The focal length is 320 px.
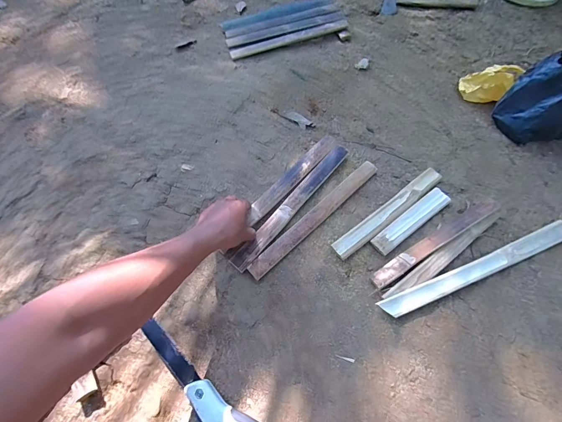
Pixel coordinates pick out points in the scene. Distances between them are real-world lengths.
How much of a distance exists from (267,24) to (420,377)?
974mm

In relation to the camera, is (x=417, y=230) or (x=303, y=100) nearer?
(x=417, y=230)

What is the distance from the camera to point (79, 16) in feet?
3.357

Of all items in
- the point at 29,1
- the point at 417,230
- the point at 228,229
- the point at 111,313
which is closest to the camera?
the point at 111,313

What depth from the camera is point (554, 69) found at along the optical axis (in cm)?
65.0

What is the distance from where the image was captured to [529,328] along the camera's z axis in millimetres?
545

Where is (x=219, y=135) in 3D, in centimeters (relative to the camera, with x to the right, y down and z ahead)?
(-14.7, -18.3, 75.8)

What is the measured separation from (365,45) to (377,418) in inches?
35.69

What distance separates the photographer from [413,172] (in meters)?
0.695

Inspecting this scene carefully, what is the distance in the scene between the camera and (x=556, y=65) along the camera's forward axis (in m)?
0.650

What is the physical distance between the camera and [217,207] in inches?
21.46

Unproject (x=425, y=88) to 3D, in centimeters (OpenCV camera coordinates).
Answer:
(37.9, -32.1, 82.9)

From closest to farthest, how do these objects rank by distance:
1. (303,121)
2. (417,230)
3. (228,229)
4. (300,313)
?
(228,229) → (300,313) → (417,230) → (303,121)

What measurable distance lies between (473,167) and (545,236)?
0.193 meters

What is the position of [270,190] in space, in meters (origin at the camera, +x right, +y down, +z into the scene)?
(-0.023, -0.044, 0.667)

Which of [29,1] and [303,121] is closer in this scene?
[303,121]

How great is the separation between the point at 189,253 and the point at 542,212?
700 mm

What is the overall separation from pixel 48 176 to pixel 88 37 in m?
0.509

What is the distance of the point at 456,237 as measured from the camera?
1.956ft

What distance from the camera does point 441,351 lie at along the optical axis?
1.750 feet

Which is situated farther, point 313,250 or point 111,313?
point 313,250

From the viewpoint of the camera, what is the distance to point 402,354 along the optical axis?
1.743ft

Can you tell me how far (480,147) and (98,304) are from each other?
2.628 feet
